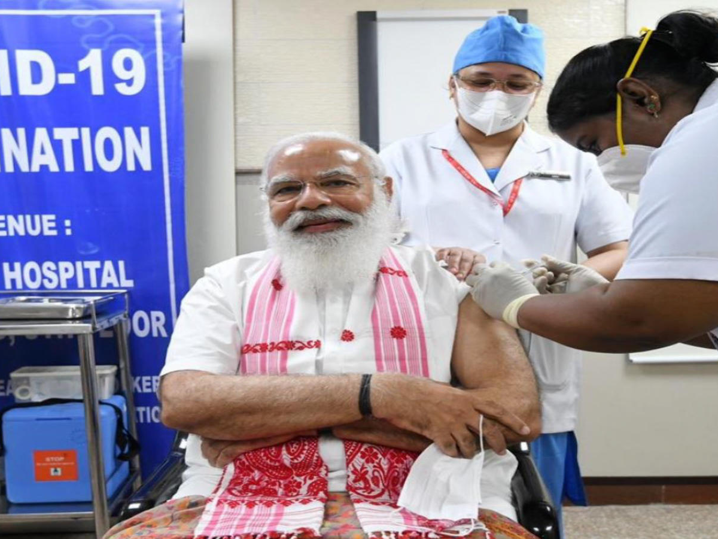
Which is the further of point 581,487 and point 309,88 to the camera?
point 309,88

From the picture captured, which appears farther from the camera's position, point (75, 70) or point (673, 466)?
point (673, 466)

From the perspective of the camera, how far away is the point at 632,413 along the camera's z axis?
3.06m

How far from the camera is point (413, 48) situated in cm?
287

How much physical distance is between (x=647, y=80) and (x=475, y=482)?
33.1 inches

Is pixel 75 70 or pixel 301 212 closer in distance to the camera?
pixel 301 212

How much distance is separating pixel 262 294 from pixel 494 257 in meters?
0.67

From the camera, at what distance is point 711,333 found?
1343 mm

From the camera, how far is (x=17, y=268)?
102 inches

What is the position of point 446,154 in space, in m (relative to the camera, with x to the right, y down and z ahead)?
(0.26, -0.34, 2.05)

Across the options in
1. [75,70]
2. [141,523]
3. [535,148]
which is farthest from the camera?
[75,70]

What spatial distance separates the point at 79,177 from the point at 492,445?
1.91 metres

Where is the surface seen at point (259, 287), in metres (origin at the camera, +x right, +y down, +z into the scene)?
(-0.25, 0.05, 1.73)

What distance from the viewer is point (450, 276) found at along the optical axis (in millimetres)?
1751

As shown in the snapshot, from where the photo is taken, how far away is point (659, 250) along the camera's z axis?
1.06 meters

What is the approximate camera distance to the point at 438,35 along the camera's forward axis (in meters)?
2.87

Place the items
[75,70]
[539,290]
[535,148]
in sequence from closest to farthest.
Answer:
[539,290] < [535,148] < [75,70]

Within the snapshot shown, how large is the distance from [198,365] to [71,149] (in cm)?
141

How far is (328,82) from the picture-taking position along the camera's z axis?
2.91 meters

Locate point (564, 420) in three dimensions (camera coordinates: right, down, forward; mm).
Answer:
(548, 404, 1846)

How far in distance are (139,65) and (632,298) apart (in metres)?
2.11

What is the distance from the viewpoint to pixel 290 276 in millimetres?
1715

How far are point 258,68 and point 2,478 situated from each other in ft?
6.34
